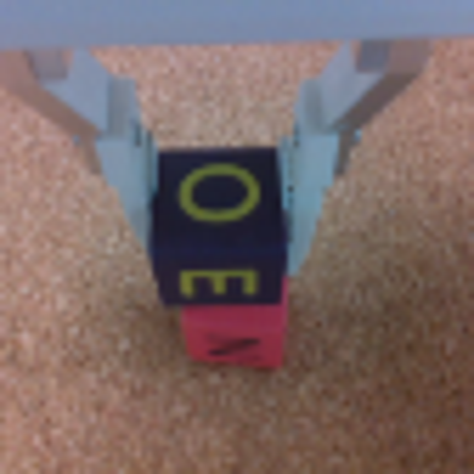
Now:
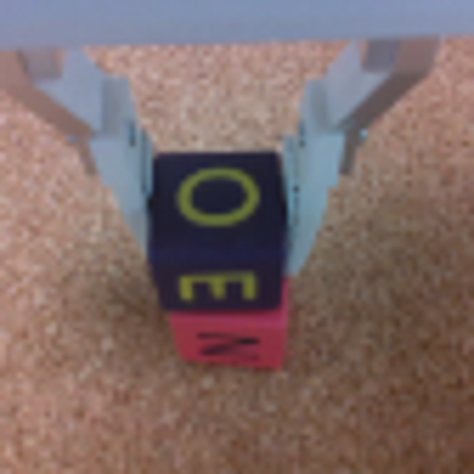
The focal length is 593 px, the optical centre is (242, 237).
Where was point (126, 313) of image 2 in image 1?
[142, 318]
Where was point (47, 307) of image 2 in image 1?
[70, 312]
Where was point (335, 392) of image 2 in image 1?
[330, 388]
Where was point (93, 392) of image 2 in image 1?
[111, 388]
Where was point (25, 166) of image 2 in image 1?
[47, 182]
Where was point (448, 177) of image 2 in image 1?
[435, 194]
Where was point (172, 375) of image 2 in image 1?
[182, 373]
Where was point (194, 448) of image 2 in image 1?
[203, 438]
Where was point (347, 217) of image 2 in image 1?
[341, 229]
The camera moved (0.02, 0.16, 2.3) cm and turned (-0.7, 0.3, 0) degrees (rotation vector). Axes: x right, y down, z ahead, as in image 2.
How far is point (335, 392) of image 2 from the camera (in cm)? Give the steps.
Match in image 1: (330, 388)
Lens distortion: small
With the camera's turn undone = (330, 388) rotated by (0.7, -0.3, 0) degrees = (327, 380)
Disparity in y = 380 - 392 = -12 px
Pixels from centre = 380 - 237 = 143 px
Depth = (focal length × move down - pixels from centre × move ahead) / disparity = (593 × 0.16 - 143 × 2.3) / (-12) = (94.88 - 328.9) / (-12) = -234.02 / (-12) = 19.5 cm
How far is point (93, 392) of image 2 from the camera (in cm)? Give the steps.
Match in image 1: (111, 388)
Lens distortion: small
With the camera's turn undone = (111, 388) rotated by (0.7, -0.3, 0) degrees = (108, 380)
Disparity in x = 108 - 93 = 15 px
Pixels from centre = 108 - 242 = -134 px
Depth = (focal length × move right - pixels from centre × move ahead) / disparity = (593 × 0.02 - (-134) × 2.3) / 15 = (11.86 - (-308.2)) / 15 = 320.06 / 15 = 21.3 cm
